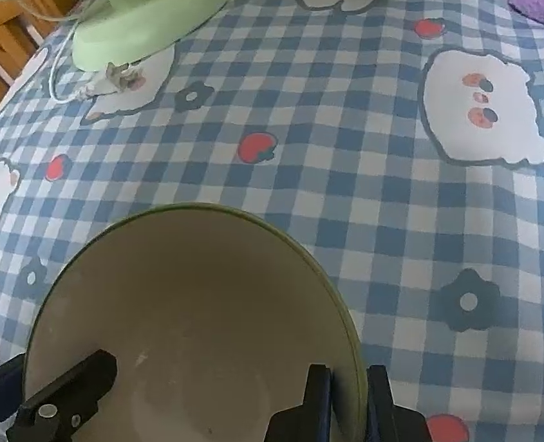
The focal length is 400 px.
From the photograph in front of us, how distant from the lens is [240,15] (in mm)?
301

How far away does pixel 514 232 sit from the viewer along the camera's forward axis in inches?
6.80

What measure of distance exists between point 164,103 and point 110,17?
14.8 centimetres

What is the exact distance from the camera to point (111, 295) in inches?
5.80

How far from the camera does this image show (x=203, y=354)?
15.0 centimetres

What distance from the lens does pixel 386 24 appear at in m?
0.262

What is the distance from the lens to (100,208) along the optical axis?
0.793 feet

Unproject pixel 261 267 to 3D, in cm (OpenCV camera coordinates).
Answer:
(-0.4, 1.6, 13.4)

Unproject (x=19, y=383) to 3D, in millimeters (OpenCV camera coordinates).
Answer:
(-102, 57, 123)

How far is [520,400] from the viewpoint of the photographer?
0.137 meters

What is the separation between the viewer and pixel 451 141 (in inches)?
8.03

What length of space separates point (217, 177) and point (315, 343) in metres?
0.134

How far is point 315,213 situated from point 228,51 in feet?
0.524

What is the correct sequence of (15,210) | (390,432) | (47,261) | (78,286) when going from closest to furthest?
(390,432)
(78,286)
(47,261)
(15,210)

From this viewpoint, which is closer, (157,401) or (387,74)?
(157,401)

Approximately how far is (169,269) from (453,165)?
15.2 cm

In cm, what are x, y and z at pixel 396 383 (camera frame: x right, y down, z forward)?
(5.3, 7.0, 15.6)

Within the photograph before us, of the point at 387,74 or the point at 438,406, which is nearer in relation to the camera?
the point at 438,406

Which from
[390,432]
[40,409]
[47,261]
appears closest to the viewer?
[390,432]

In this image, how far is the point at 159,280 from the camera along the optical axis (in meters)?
0.150

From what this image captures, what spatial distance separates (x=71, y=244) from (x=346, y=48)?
0.732ft

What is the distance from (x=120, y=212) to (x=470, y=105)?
0.223 meters

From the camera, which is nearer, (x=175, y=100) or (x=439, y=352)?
(x=439, y=352)
